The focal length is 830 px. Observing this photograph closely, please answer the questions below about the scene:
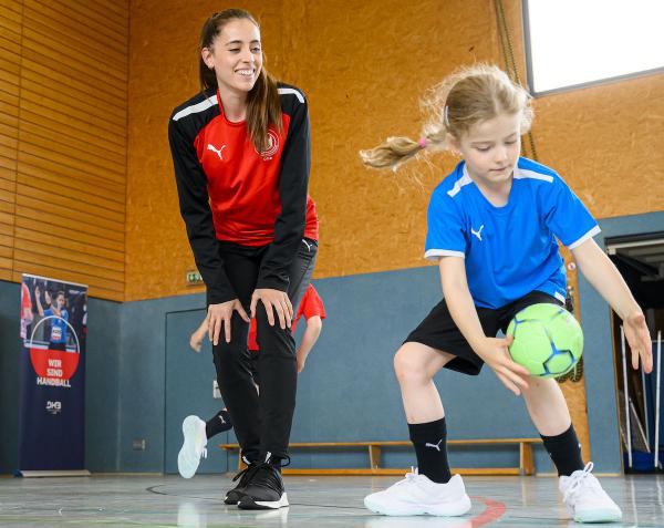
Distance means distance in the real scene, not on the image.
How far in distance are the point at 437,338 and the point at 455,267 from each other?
0.23 meters

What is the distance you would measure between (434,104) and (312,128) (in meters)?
6.76

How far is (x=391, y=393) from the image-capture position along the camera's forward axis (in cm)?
846

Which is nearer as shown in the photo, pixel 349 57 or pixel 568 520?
pixel 568 520

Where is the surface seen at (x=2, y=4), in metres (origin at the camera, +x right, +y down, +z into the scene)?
(-3.76, -2.96, 9.43)

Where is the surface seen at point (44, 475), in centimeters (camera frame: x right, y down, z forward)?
(-297, 219, 854)

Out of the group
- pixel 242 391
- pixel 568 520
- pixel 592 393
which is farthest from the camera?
pixel 592 393

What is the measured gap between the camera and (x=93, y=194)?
34.2 ft

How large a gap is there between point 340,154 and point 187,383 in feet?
10.8

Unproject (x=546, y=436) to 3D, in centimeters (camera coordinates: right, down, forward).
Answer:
(63, 50, 241)

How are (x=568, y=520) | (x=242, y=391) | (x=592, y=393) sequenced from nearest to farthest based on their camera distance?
(x=568, y=520)
(x=242, y=391)
(x=592, y=393)

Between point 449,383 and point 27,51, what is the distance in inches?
243

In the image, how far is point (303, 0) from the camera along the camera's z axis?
31.9 ft

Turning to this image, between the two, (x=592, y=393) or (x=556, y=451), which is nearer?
(x=556, y=451)

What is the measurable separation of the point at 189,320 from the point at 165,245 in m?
1.08

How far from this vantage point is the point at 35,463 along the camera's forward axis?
852 centimetres

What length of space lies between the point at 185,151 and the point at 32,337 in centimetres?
628

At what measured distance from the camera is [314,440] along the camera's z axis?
880 centimetres

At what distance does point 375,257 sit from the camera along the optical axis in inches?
348

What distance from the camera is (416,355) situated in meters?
2.46

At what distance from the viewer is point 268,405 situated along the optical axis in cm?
266

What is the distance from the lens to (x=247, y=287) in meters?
2.95

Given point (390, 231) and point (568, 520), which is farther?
point (390, 231)
